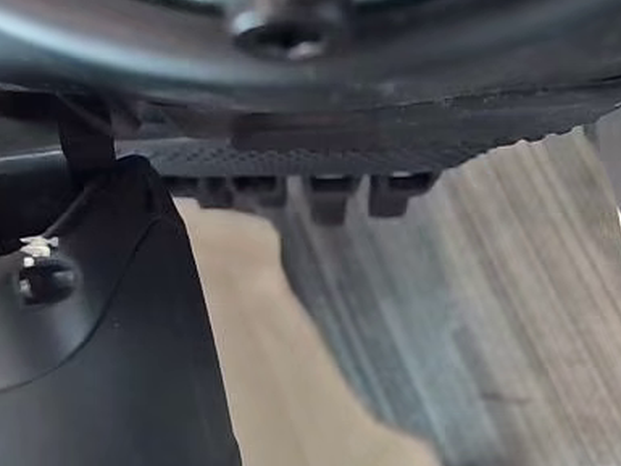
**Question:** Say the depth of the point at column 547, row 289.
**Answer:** Seen from the camera, the point at column 547, row 289 lies at a depth of 657 millimetres.

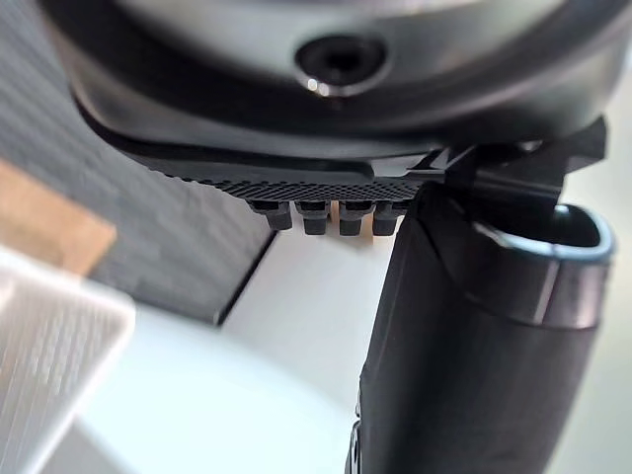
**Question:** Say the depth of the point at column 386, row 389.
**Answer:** Seen from the camera, the point at column 386, row 389 lies at a depth of 65 millimetres.

